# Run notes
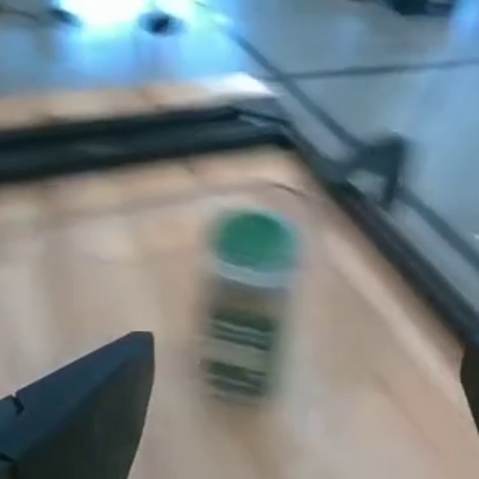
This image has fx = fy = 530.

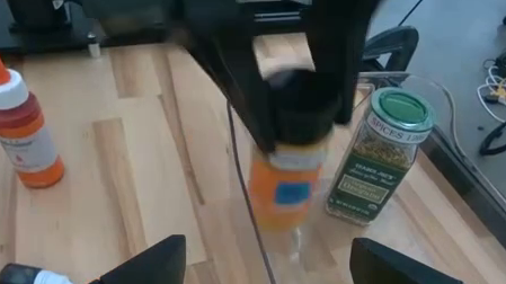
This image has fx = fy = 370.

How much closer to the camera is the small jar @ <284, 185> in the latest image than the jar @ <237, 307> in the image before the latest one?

3.5 cm

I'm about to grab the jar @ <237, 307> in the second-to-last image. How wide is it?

3.6 cm

